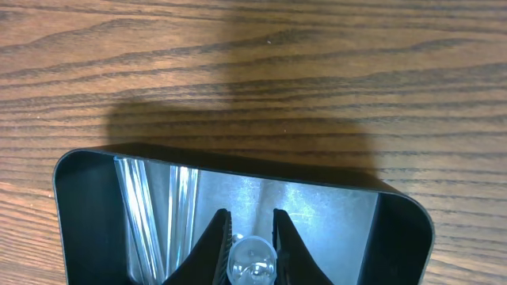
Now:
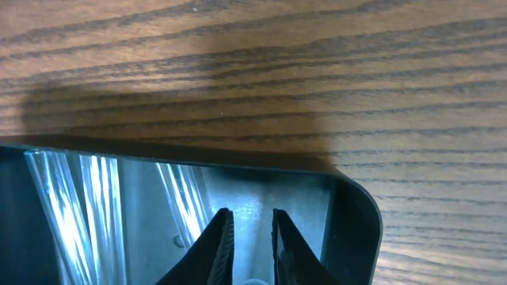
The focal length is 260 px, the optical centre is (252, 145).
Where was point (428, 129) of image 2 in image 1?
[467, 152]
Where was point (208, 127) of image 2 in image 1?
[273, 142]
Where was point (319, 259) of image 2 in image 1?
[362, 260]
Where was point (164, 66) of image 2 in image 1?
[237, 88]
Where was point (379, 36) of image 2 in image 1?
[429, 71]
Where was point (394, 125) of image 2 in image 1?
[437, 148]
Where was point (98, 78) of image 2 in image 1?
[177, 96]
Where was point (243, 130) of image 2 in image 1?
[303, 146]
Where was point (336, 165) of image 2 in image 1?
[383, 180]
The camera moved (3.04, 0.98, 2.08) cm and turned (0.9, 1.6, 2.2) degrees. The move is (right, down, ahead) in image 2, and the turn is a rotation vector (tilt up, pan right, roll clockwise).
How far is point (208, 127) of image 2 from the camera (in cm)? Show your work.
In image 1: (273, 142)
Lens distortion: small
Corrected for the turn = (273, 142) rotated by (-0.9, -1.6, -2.2) degrees = (266, 145)
Disparity in x = 266 − 208 = 58 px
Pixels from centre = 266 − 252 = 14 px
Depth = (focal length × move right − pixels from centre × move ahead) / disparity = (260 × 3.04 − 14 × 2.08) / 58 = (790.4 − 29.12) / 58 = 761.28 / 58 = 13.1 cm
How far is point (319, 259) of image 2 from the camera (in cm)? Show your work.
In image 1: (362, 260)
Lens distortion: small
Corrected for the turn = (362, 260) rotated by (-0.9, -1.6, -2.2) degrees = (359, 259)
Disparity in x = 359 − 319 = 40 px
Pixels from centre = 359 − 252 = 107 px
Depth = (focal length × move right − pixels from centre × move ahead) / disparity = (260 × 3.04 − 107 × 2.08) / 40 = (790.4 − 222.56) / 40 = 567.84 / 40 = 14.2 cm
